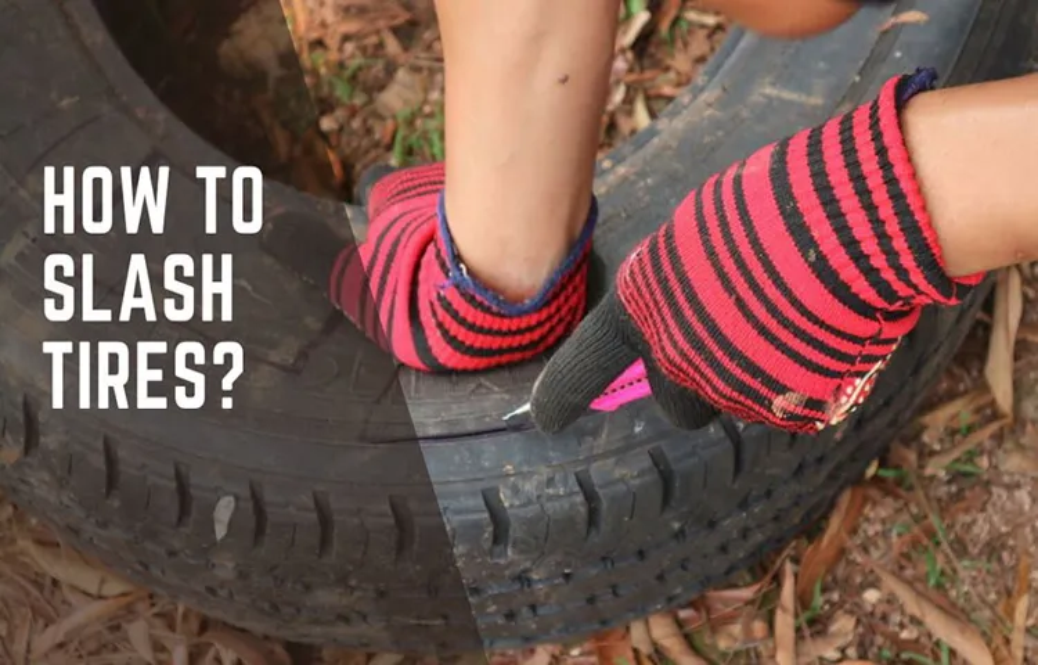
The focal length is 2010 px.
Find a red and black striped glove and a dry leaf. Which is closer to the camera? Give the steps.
Red and black striped glove: pixel (772, 281), depth ~ 73.5 cm
Dry leaf: pixel (1004, 338), depth ~ 104.4 cm
Compare the depths: 73.5 < 104.4
Closer to the camera: red and black striped glove
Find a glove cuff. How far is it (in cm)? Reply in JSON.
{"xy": [496, 298], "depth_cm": 84.7}
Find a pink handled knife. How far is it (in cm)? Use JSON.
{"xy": [611, 395], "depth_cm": 86.7}
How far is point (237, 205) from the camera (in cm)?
92.8
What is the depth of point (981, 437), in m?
1.035
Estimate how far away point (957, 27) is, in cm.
91.9
